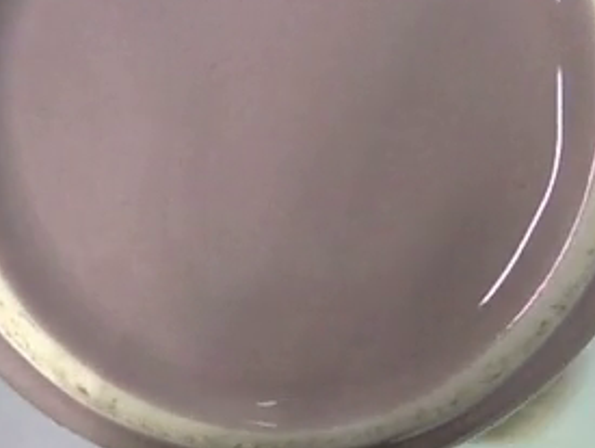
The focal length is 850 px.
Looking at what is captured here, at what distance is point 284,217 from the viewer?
0.317 feet

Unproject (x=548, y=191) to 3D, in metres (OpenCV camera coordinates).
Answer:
(0.028, -0.003, 0.097)

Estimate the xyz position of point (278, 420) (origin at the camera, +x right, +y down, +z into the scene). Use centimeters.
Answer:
(-0.2, 2.2, 9.4)

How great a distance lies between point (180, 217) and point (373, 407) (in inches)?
1.21

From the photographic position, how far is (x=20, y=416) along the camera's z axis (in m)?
0.721

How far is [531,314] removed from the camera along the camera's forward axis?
96 millimetres

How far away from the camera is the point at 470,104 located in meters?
0.097

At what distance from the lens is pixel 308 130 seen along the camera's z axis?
97 mm

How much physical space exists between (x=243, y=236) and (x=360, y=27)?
0.087 ft

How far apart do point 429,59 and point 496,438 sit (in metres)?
0.495

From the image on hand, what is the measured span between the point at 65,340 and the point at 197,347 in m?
0.015

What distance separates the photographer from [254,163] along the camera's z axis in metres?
0.097

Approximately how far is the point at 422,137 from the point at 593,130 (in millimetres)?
19

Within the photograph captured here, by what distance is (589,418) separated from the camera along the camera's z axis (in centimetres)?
50.7

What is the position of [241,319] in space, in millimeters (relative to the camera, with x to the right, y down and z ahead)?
(-6, 11, 96)

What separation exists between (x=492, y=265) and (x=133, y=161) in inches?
1.66

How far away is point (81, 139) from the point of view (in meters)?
0.096

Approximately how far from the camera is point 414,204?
0.318 ft
